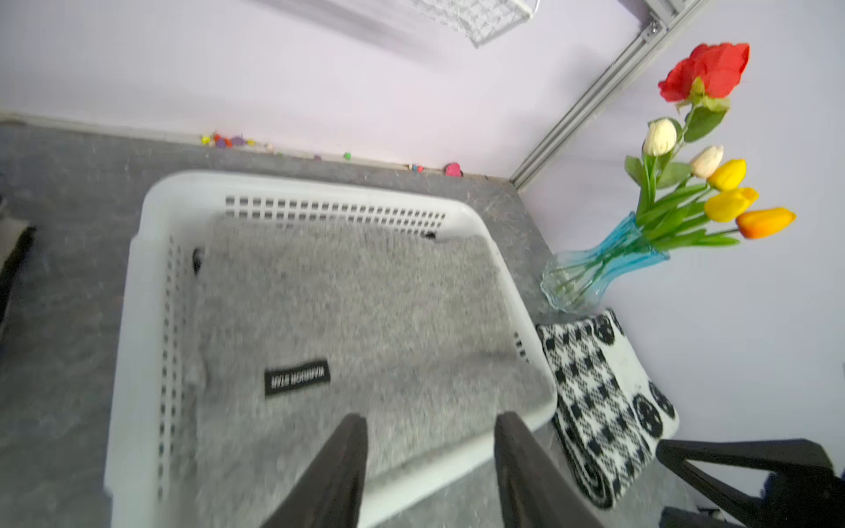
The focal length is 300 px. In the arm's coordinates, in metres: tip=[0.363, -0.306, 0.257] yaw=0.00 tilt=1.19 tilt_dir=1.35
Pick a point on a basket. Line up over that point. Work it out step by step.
Basket: at (154, 503)
Where the gripper would land: (314, 470)
Error right in the picture ≈ -0.081 m
Error up in the picture ≈ -0.017 m
Picture right, in the arm's axes = (cos(yaw), sin(yaw)) = (cos(0.00), sin(0.00)) = (1.000, 0.000)
Picture up, in the arm's axes = (-sin(yaw), cos(yaw)) = (0.000, 1.000)
Move = error right × picture right + error up × picture up = -0.081 × (1.000, 0.000) + (-0.017) × (0.000, 1.000) = (-0.081, -0.017) m
New position = tip + move = (0.363, -0.306) + (-0.081, -0.017) = (0.282, -0.323) m
Distance to move = √((-0.081)² + (-0.017)²) = 0.083 m
Already lined up (within 0.02 m)? 0.083 ≥ 0.02, so no
